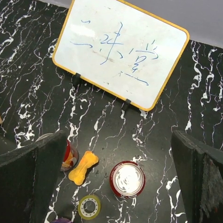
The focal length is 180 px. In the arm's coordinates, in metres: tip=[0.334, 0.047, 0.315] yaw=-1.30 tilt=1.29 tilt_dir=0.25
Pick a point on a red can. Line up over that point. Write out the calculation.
Red can: at (127, 178)
Going straight down, the gripper lands at: (114, 165)
Gap right in the image ≈ 0.023 m
Gap up in the image ≈ -0.022 m
Image right, in the arm's axes = (cos(yaw), sin(yaw)) = (cos(-1.30), sin(-1.30)) = (0.267, -0.964)
Image up, in the arm's axes = (-sin(yaw), cos(yaw)) = (0.964, 0.267)
Move = gap right · image right + gap up · image up = 0.023 · (0.267, -0.964) + (-0.022) · (0.964, 0.267) = (-0.015, -0.028) m
Target = tip + move = (0.334, 0.047) + (-0.015, -0.028) = (0.319, 0.019) m
Distance to move = √((-0.015)² + (-0.028)²) = 0.032 m
Lined up before the move (within 0.02 m)? 0.032 ≥ 0.02, so no
